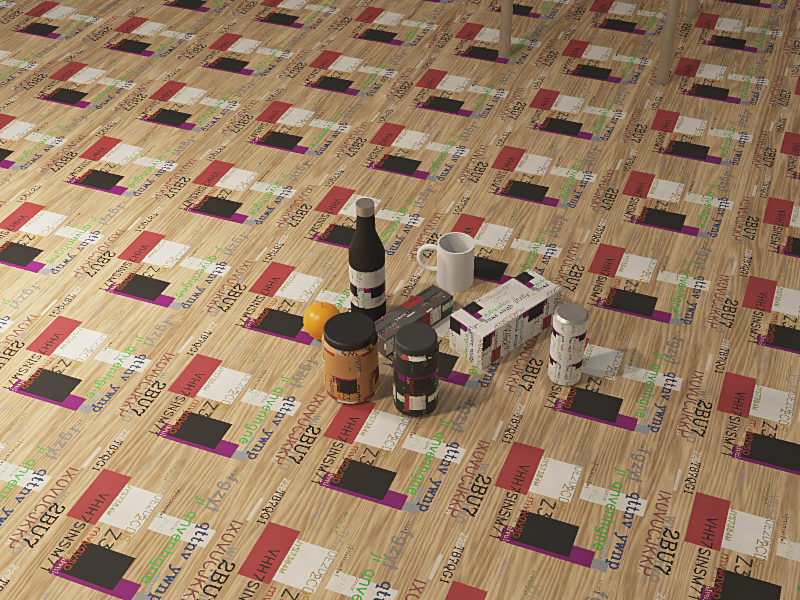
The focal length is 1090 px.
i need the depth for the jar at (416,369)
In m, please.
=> roughly 1.62 metres
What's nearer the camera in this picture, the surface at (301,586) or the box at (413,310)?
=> the surface at (301,586)
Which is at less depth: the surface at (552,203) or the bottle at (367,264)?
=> the bottle at (367,264)
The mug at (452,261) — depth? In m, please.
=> roughly 1.89 metres
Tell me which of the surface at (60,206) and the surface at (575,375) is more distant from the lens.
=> the surface at (60,206)
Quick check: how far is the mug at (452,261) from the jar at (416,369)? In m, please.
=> roughly 0.32 metres
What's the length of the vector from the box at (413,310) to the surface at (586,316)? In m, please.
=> roughly 0.31 metres
